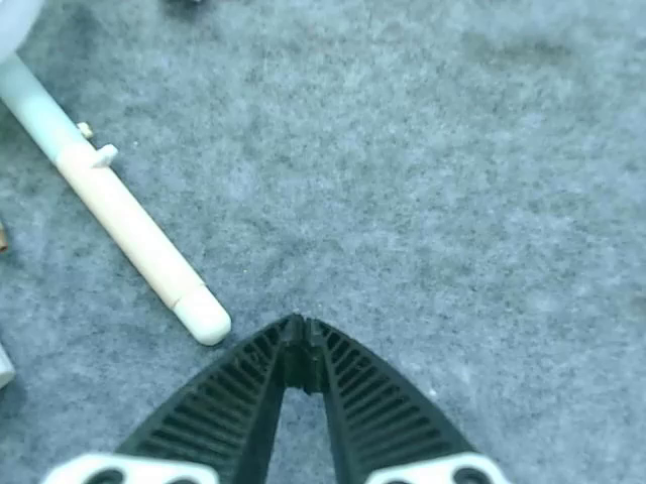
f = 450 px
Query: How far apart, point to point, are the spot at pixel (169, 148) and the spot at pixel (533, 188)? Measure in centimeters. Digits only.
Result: 11.1
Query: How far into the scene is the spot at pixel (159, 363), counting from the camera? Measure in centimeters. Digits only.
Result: 13.2
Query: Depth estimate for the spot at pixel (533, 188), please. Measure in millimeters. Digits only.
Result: 135
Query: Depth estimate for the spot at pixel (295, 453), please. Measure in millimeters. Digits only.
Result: 128
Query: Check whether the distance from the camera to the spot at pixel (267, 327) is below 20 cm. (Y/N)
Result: Y.
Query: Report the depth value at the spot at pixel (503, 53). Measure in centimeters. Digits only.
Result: 14.1
